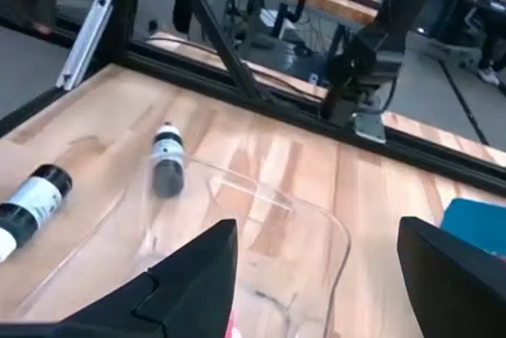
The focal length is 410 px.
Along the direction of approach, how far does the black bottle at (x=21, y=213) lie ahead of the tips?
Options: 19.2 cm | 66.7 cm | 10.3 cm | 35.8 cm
19.2 cm
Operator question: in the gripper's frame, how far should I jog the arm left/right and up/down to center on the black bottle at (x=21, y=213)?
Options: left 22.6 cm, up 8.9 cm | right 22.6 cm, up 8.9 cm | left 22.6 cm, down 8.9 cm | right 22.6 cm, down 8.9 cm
left 22.6 cm, down 8.9 cm
